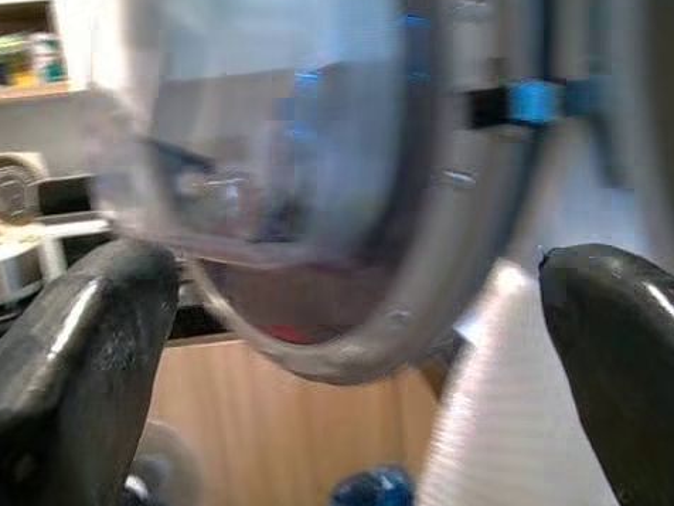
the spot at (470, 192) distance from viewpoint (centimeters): 27.4
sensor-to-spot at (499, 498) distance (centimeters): 31.4
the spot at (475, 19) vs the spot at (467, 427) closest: spot at (475, 19)
